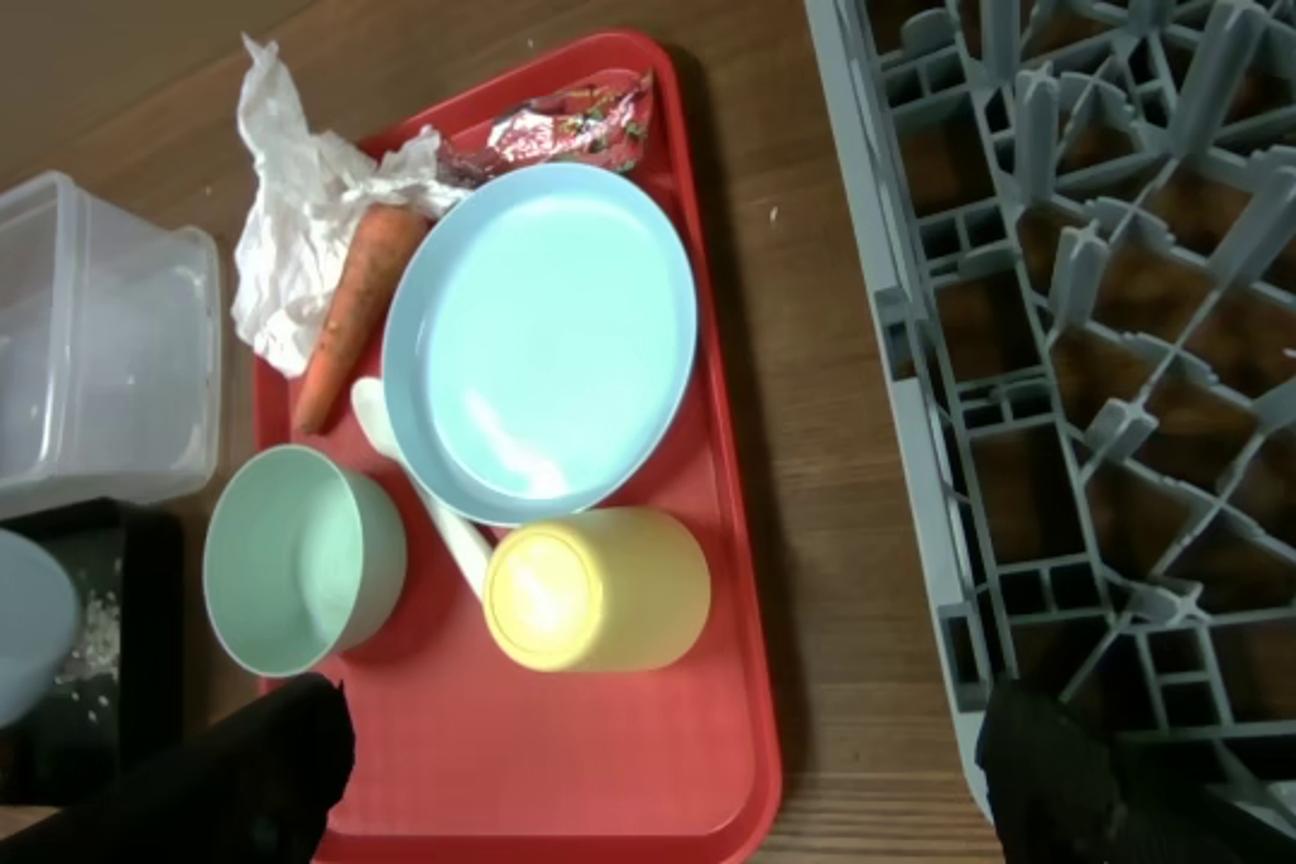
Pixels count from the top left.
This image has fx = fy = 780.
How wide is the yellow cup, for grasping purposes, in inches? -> Approximately 2.4 inches.
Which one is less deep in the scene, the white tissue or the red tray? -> The red tray is in front.
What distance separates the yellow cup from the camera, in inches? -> The depth is 11.3 inches.
